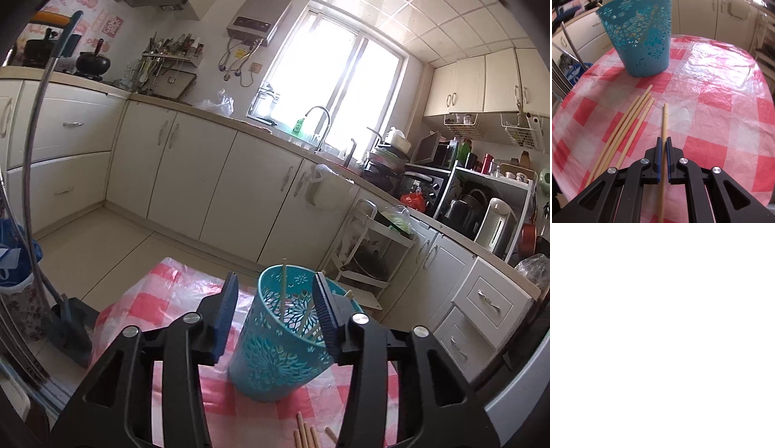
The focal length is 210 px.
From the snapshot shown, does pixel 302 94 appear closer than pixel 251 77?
No

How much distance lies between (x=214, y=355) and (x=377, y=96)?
2117mm

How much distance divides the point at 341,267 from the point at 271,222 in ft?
1.507

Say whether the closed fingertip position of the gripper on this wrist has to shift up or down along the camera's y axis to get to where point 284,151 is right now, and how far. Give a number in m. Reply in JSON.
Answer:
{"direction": "up", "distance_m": 0.416}

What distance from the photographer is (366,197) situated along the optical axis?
3.780ft

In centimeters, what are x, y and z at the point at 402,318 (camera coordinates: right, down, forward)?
(68.6, 50.5, 89.8)

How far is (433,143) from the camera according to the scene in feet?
3.725

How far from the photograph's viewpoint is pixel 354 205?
1.152 metres

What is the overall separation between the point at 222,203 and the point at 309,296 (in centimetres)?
94.9

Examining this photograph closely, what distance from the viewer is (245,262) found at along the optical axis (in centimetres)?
126.8

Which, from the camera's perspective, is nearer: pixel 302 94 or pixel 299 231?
pixel 299 231

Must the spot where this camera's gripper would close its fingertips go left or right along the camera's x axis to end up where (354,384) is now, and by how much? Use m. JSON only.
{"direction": "right", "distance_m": 0.024}

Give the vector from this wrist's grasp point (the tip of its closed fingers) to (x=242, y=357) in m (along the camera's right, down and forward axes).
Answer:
(-0.034, 0.113, 0.071)

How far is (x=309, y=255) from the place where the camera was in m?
1.260

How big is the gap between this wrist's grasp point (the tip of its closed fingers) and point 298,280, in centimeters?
14.9

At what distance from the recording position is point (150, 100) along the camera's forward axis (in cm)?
91.4

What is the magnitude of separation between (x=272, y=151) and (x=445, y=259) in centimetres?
104.3

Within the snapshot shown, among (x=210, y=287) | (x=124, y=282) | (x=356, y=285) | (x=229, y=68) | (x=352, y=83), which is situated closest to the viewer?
(x=210, y=287)

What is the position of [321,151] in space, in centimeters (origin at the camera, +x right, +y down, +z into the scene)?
(36.0, -54.2, 149.9)

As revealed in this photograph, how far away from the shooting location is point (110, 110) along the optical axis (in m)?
0.783

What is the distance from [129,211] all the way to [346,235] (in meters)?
1.348

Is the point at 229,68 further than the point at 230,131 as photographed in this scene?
Yes

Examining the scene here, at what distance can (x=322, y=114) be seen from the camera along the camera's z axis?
1542 mm

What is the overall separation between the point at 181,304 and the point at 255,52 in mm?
1789

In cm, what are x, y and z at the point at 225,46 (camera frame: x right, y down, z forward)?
(-38.9, -142.9, 123.1)

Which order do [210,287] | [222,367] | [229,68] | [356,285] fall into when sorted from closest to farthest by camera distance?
1. [222,367]
2. [210,287]
3. [356,285]
4. [229,68]

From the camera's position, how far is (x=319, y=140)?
156.7cm
